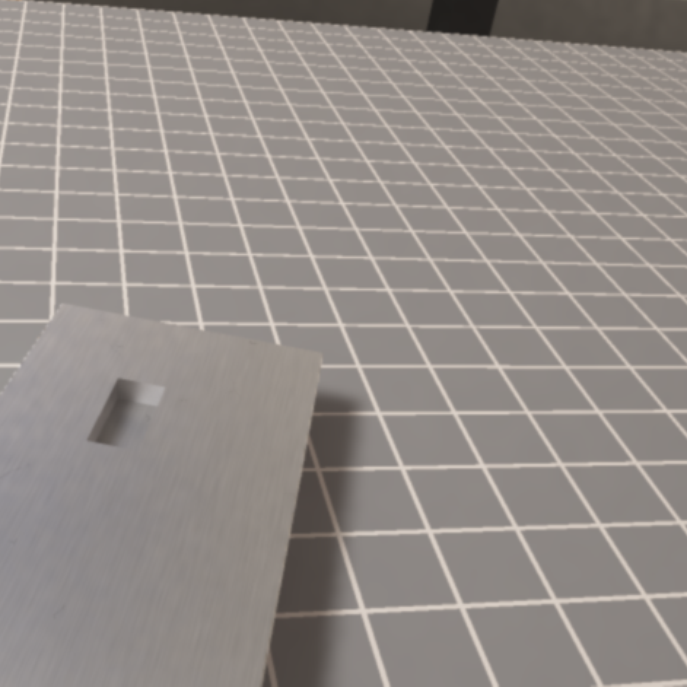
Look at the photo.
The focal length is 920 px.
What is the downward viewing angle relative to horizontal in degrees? approx. 33 deg
